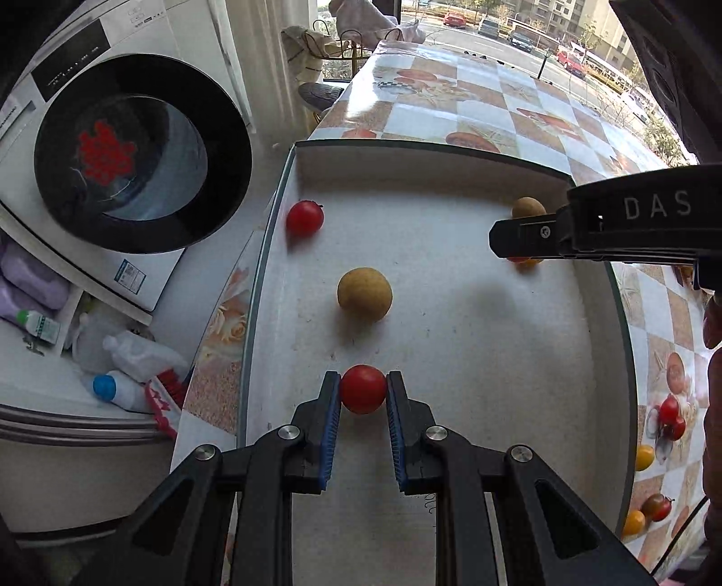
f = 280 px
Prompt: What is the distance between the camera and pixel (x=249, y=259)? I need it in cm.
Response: roughly 16.8 cm

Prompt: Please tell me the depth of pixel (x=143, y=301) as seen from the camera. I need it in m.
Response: roughly 0.656 m

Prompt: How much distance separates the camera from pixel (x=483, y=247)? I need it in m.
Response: roughly 0.164 m

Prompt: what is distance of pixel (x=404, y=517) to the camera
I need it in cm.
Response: roughly 11.0 cm

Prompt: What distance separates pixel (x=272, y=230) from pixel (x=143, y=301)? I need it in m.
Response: roughly 0.813 m

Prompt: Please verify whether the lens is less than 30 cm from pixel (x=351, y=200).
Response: yes

